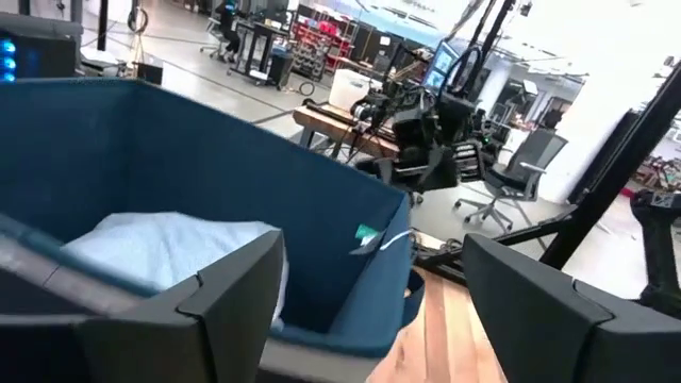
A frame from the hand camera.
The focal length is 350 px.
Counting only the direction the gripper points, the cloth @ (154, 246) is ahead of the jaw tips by 0.238 meters.
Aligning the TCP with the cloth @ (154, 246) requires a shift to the left.
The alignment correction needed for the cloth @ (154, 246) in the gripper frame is 0.218 meters left and 0.127 meters down.
